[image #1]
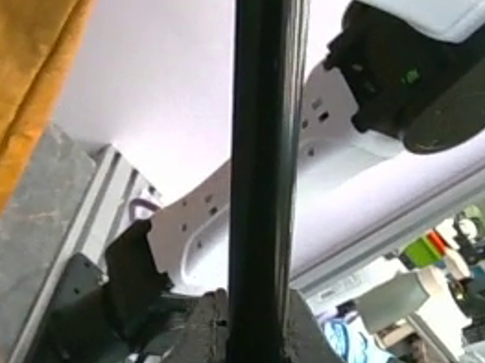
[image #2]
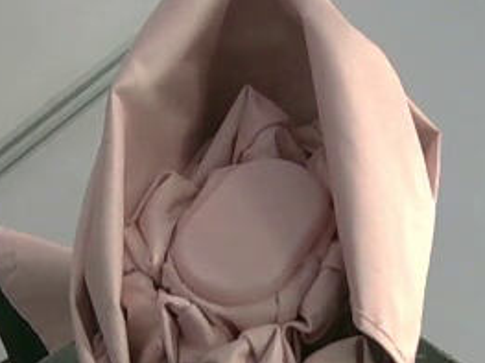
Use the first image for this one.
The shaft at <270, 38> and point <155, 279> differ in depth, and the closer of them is the shaft at <270, 38>.
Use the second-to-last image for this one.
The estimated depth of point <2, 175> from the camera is 53.4 centimeters.
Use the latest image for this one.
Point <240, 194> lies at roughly 8.6 centimeters from the camera.
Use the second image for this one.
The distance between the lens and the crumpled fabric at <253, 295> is 8.2 centimeters.
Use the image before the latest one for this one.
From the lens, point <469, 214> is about 138.6 centimeters away.
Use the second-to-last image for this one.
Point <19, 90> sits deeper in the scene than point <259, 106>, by 40.3 centimeters.
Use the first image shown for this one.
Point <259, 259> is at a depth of 9.7 centimeters.
